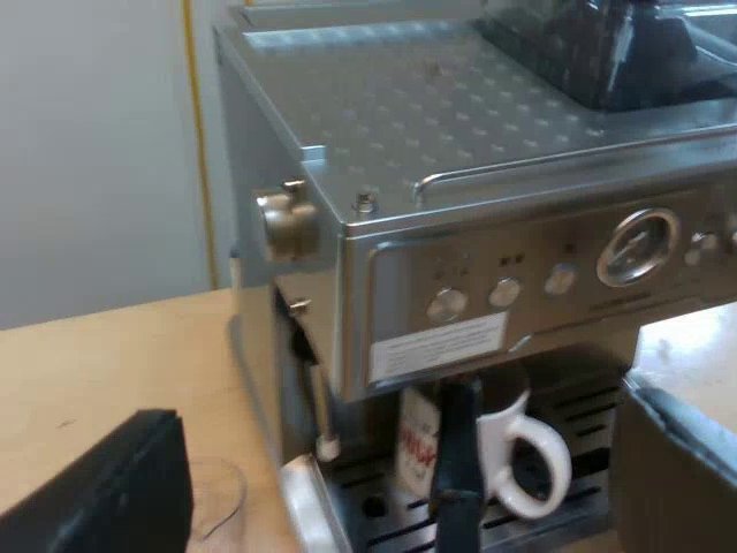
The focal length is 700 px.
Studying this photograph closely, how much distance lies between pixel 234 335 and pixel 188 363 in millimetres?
68

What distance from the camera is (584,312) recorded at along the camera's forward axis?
35.3cm

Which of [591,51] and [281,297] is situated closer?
[591,51]

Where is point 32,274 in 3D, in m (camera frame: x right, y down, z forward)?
(-0.490, -0.028, 1.001)

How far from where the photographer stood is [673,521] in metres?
0.099

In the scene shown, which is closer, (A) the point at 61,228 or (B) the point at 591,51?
(B) the point at 591,51

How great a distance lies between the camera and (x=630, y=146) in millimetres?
322

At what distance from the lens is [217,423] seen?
0.592 meters

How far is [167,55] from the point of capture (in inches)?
35.44

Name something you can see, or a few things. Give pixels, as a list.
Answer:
- white mug (518,442)
- measuring glass (219,497)

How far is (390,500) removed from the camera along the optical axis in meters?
0.479

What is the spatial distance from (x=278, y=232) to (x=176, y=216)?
29.36 inches

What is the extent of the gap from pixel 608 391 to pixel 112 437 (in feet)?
1.732

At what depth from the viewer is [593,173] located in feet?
1.014

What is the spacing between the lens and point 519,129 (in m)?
0.341

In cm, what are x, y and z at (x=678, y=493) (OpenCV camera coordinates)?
(4.2, 2.8, 9.7)

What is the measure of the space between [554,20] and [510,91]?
0.146ft

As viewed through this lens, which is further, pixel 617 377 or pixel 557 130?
pixel 617 377
